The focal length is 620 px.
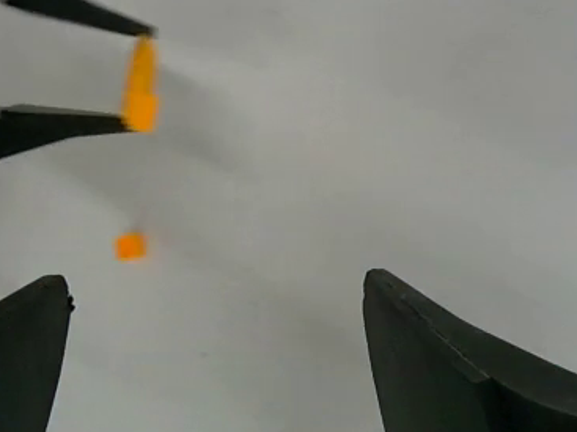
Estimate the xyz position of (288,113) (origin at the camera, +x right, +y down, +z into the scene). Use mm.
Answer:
(-1, -60, 367)

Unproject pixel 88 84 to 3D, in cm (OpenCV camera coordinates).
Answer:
(-14.5, -9.6, 43.9)

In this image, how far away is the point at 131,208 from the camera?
0.415m

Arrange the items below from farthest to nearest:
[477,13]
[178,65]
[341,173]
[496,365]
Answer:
[178,65], [341,173], [477,13], [496,365]

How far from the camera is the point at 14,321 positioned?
11.0 centimetres

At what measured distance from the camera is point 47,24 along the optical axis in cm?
46.2

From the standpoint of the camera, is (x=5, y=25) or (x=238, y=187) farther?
(x=5, y=25)

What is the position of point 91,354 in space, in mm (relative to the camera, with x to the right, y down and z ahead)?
(-137, 96, 424)

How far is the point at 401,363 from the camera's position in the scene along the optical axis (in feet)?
0.388

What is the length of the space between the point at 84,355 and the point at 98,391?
27mm

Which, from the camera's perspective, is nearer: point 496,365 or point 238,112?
point 496,365

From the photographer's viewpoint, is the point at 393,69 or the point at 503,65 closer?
the point at 503,65

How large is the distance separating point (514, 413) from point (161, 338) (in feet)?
1.143

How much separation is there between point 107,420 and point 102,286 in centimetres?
9.0

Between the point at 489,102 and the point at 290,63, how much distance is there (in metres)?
0.116

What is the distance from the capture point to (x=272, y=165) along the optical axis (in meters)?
0.369

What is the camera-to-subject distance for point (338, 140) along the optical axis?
13.85 inches

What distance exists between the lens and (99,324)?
0.422 meters

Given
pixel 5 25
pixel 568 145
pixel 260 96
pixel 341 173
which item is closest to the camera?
pixel 568 145

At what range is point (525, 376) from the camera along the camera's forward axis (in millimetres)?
86

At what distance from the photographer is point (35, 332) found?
0.122 meters

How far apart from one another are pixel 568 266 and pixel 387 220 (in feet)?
0.291

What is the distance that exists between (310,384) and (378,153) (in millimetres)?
134
